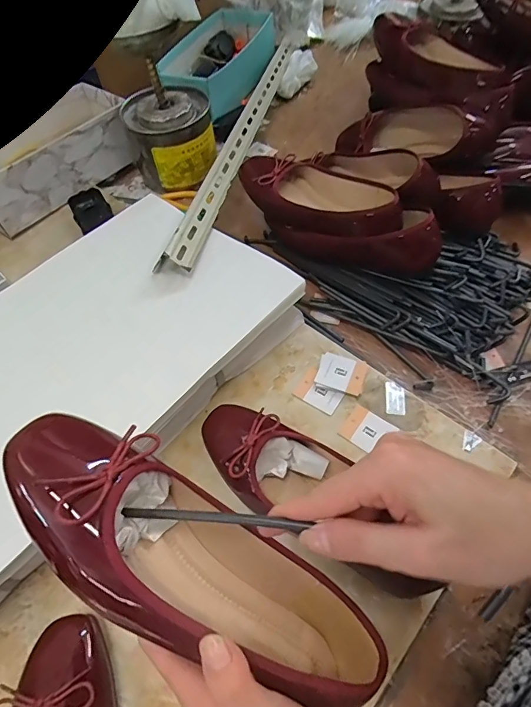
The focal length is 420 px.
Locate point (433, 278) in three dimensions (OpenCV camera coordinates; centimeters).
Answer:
(21.0, -9.4, 52.1)

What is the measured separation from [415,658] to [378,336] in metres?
0.323

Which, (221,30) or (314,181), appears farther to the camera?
(221,30)

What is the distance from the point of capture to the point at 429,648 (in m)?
0.346

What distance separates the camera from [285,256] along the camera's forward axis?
60.3 centimetres

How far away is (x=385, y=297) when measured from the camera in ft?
1.730

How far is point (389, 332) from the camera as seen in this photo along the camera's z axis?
19.98 inches

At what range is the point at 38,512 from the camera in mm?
226

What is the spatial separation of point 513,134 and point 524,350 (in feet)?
1.121

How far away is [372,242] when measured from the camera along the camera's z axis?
52.2 cm

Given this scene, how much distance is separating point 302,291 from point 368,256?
12.2cm

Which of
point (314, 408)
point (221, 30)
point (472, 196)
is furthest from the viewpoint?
point (221, 30)

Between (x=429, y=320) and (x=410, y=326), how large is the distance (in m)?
0.024

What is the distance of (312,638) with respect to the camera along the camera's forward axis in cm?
27.5

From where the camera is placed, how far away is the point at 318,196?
578 mm

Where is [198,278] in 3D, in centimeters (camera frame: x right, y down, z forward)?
(-7.7, -8.6, 47.9)

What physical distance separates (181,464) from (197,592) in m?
0.183

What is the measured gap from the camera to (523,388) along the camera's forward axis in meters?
0.468

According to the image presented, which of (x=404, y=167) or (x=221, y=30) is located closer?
(x=404, y=167)

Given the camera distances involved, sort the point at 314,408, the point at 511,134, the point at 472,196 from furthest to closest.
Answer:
the point at 511,134 > the point at 472,196 > the point at 314,408

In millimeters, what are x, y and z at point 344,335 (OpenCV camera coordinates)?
(99, -23, 524)

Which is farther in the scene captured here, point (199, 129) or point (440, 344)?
point (199, 129)

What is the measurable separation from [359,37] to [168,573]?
1069mm
